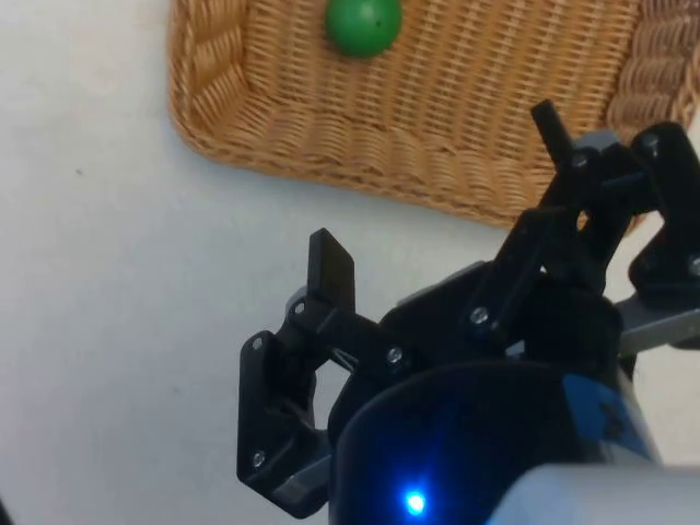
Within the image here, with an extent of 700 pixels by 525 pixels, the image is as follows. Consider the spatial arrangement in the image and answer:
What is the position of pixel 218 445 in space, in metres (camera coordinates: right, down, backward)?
(-0.110, 0.141, -0.549)

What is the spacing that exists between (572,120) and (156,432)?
393 millimetres

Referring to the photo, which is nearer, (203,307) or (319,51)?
(319,51)

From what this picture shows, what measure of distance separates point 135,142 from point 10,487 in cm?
32.6

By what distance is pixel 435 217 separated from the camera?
46.7 cm

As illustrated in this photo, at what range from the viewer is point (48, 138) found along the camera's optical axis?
1.476 ft

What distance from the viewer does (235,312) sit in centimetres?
49.9

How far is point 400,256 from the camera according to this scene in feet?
1.57

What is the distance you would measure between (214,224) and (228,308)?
0.07 metres

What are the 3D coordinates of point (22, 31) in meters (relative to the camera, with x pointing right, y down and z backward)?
(-0.208, -0.154, -0.424)

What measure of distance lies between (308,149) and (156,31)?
4.93 inches

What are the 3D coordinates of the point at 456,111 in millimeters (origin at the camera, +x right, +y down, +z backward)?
(67, -104, -425)

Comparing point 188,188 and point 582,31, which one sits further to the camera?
point 188,188

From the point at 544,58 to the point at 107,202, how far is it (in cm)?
30.5

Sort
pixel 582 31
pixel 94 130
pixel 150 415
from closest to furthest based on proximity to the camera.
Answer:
pixel 582 31 < pixel 94 130 < pixel 150 415

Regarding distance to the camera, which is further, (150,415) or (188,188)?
(150,415)

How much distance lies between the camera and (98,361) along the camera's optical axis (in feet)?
1.70

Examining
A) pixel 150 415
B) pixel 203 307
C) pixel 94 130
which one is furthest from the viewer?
pixel 150 415

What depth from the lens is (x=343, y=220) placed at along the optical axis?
46.9 centimetres

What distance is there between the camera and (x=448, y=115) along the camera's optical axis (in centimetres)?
42.7

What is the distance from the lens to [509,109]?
0.42 metres

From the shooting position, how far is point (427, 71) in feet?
1.36

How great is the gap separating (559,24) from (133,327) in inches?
14.24
